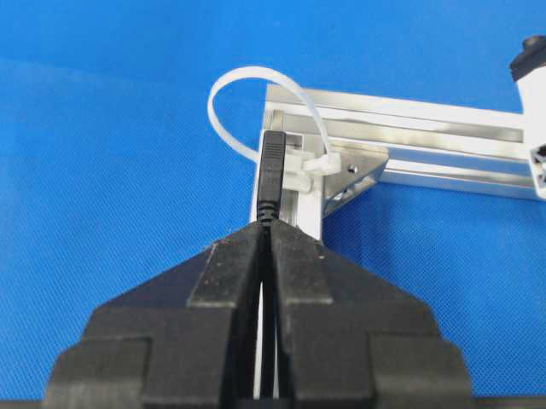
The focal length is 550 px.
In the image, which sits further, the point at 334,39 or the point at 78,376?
the point at 334,39

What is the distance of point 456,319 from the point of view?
0.765 ft

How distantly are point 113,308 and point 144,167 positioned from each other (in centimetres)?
19.2

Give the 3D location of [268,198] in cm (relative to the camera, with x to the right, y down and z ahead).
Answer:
(0.0, -0.4, 16.0)

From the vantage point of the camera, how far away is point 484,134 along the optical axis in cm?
25.1

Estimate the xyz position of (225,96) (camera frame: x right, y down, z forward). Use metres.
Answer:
(-0.023, -0.061, 0.292)

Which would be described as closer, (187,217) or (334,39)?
(187,217)

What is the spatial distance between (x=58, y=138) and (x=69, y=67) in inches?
1.92

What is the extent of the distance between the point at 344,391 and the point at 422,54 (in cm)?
29.2

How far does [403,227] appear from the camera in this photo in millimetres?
256

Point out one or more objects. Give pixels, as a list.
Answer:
- wire (271, 182)

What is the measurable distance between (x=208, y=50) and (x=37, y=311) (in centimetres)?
16.8

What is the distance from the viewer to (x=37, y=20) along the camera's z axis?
1.026 ft

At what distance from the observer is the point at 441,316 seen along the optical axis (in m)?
0.233

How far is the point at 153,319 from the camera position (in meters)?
0.077

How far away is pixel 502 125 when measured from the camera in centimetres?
25.4

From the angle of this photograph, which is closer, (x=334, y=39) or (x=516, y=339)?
(x=516, y=339)

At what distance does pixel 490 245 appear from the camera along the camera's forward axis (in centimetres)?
25.4
